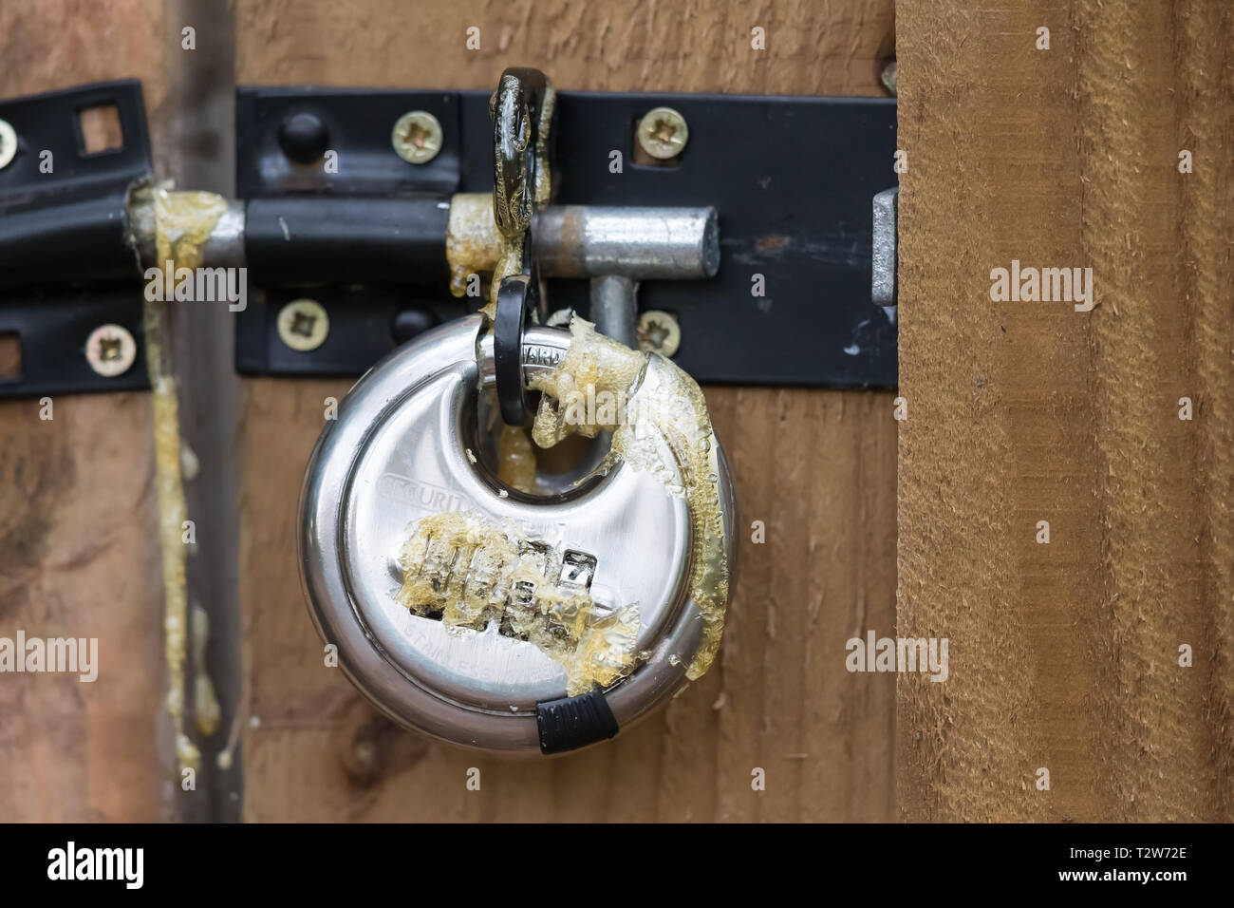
the metal bolt rod at pixel column 555, row 238_width (centimeters): 1.3
the padlock at pixel column 511, row 556 real width (centimeters): 6.9
physical length of the black metal latch plate at pixel column 724, row 167 (centimeters): 10.9
